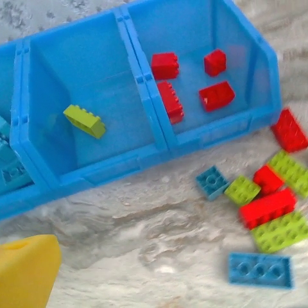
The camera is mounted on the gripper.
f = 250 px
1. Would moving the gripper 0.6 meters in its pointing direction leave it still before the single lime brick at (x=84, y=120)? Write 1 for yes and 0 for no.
0
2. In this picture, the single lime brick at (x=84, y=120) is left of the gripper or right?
left
